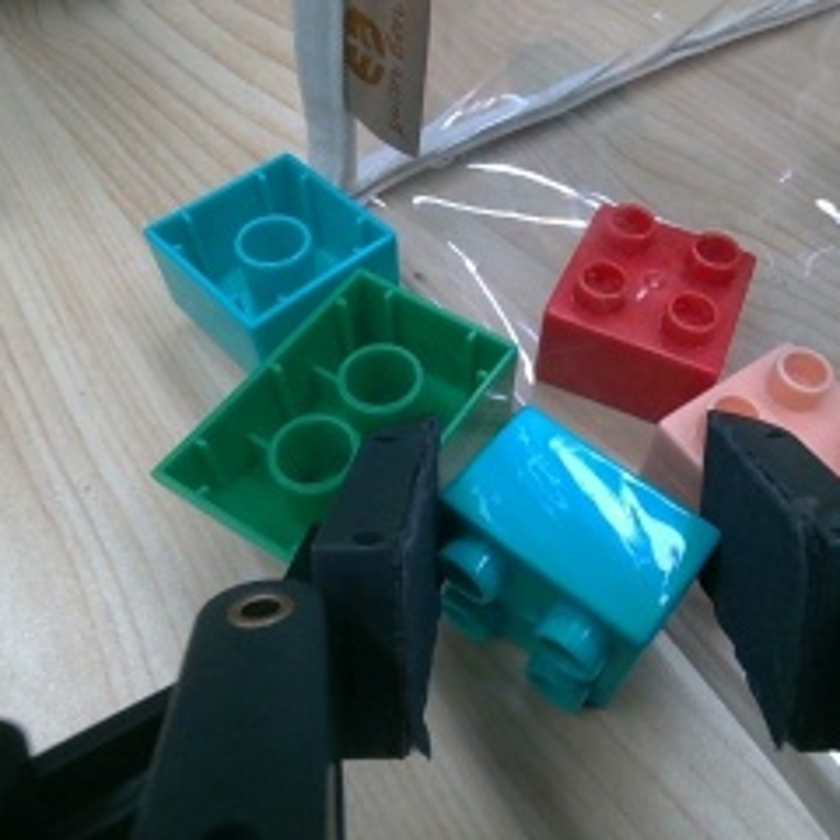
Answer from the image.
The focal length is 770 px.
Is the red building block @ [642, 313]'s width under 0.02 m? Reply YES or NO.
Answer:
NO
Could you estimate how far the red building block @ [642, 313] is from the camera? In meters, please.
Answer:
0.133
